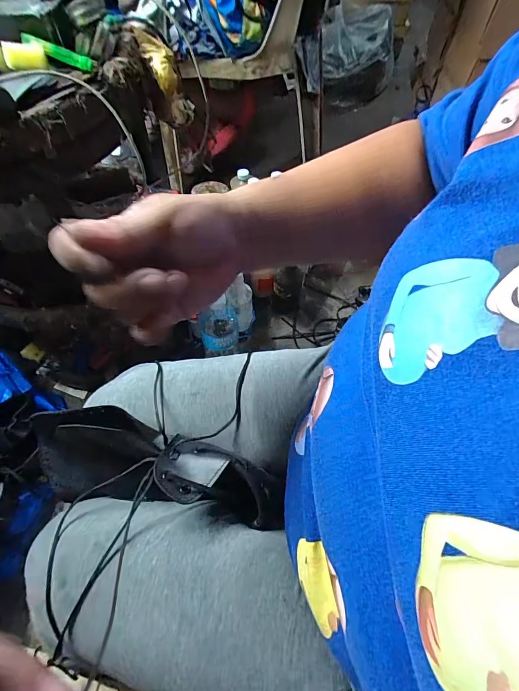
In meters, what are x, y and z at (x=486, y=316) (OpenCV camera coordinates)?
(0.083, -0.010, 0.134)

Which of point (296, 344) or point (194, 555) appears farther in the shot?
point (296, 344)

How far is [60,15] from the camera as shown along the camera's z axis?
0.418 m

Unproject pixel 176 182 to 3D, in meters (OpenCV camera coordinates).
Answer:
(-0.236, -0.464, 1.036)

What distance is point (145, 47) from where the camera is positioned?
465mm

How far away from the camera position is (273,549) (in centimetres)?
28.8

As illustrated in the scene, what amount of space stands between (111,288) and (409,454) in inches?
7.03

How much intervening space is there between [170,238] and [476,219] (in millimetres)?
166

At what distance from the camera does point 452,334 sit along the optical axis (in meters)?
0.139

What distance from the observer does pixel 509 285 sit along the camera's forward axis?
0.437ft

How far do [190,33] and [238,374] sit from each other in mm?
766

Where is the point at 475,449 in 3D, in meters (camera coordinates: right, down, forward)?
(0.071, 0.034, 0.120)

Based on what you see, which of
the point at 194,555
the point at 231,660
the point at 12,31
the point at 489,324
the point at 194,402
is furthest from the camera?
the point at 12,31

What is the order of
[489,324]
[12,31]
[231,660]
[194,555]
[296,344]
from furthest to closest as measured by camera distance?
[296,344], [12,31], [194,555], [231,660], [489,324]

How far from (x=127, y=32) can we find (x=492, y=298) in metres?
0.556

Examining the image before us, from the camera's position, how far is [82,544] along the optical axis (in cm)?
28.3

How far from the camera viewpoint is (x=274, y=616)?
25.2 cm

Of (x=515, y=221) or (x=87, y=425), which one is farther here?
(x=87, y=425)

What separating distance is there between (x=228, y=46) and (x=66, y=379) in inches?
31.20

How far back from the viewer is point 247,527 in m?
0.304

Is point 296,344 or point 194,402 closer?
point 194,402

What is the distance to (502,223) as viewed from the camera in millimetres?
144
